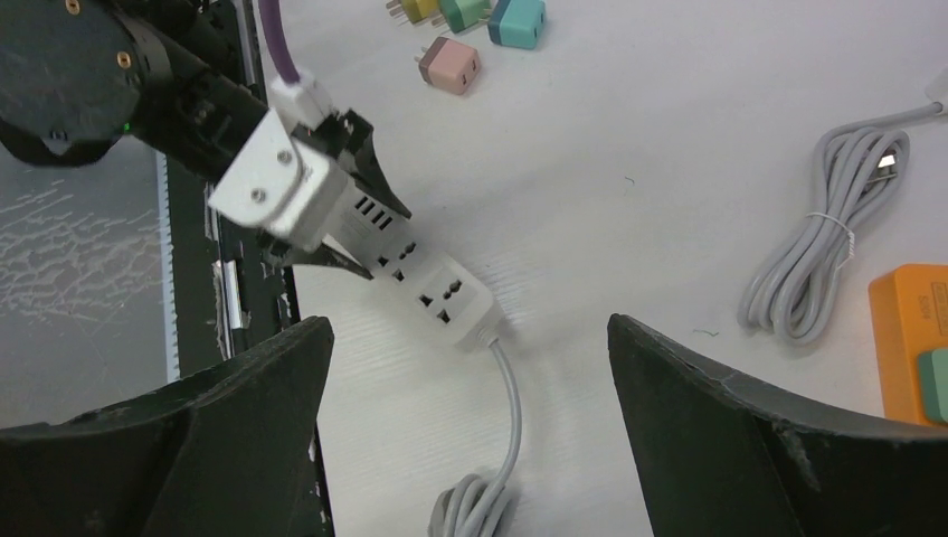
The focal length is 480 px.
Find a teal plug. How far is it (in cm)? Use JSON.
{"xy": [508, 25], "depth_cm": 44.9}
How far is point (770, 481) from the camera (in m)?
0.068
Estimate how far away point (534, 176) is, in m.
0.420
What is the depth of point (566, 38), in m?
0.462
